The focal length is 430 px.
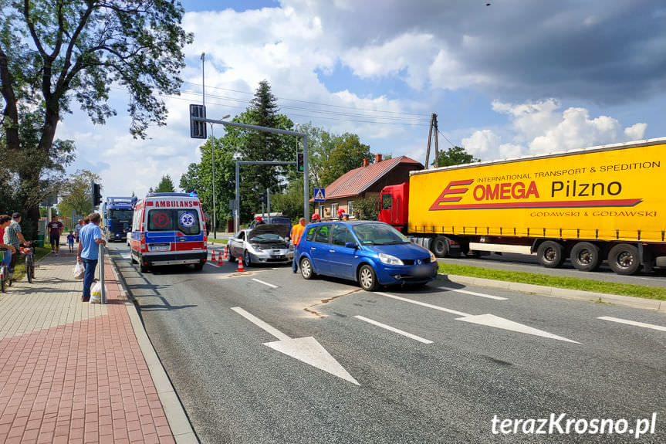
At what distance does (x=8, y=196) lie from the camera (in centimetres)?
1931

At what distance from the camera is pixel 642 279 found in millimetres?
11469

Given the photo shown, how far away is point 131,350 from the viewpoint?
5.30 meters

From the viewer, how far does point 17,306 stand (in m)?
8.09

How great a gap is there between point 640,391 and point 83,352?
234 inches

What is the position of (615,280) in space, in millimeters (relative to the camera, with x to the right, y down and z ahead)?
(7219, 1499, 11039)

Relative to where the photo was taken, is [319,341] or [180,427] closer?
[180,427]

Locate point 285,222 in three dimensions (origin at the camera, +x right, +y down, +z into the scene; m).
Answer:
(-3.19, 0.00, 29.28)

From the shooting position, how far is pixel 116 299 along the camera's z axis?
8586mm

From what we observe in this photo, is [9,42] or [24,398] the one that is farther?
[9,42]

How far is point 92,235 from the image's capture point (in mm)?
8359

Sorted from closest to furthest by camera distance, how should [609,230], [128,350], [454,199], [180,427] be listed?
[180,427], [128,350], [609,230], [454,199]

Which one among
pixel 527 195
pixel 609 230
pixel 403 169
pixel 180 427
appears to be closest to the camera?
pixel 180 427

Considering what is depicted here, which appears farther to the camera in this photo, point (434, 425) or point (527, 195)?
point (527, 195)

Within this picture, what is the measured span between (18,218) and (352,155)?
56389 millimetres

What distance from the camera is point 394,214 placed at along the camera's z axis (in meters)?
20.9

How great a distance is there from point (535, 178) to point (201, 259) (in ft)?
37.5

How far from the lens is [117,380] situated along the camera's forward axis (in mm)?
4289

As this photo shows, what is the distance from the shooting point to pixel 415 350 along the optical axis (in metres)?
5.27

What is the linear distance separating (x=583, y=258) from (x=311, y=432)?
13041 mm

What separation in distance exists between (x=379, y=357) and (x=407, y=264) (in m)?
4.34

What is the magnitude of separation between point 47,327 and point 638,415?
7409 mm

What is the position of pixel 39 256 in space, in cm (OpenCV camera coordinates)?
(-1304, 154, 1920)
